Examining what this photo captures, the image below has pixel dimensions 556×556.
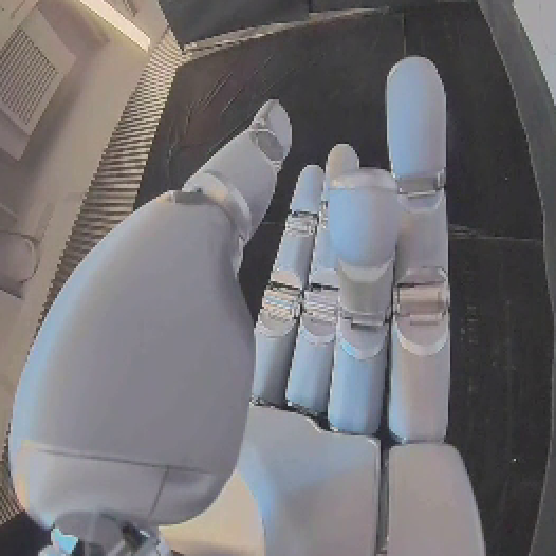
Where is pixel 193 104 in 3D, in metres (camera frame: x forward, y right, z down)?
(1.129, -0.360, -0.609)

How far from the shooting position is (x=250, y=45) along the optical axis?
109.2 cm

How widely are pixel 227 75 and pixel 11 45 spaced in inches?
64.05

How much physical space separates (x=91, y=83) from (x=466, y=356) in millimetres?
2524

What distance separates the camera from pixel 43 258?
1.372 metres

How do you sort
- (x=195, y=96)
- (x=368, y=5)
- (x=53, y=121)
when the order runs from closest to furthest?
(x=368, y=5), (x=195, y=96), (x=53, y=121)

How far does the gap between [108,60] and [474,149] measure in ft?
8.144

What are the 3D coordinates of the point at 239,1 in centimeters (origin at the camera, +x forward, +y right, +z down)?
(97.7, -12.8, -92.8)

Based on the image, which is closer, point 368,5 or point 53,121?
point 368,5

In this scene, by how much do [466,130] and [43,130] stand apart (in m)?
2.396

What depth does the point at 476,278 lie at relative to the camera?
25.28 inches

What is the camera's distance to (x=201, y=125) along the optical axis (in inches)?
42.15

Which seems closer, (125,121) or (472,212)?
(472,212)

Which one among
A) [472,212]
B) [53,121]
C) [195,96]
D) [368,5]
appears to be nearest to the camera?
[472,212]

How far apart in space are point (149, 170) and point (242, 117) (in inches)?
18.29

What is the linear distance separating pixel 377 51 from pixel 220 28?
0.730 metres

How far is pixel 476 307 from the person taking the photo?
0.629 meters

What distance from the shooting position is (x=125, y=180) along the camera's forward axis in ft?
3.860

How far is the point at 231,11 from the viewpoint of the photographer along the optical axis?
1.027m

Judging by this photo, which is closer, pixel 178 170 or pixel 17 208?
pixel 178 170

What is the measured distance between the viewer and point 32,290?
4.363ft

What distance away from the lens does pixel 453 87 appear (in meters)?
0.738

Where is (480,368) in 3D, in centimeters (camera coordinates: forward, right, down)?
(60.0, 48.4, 18.0)
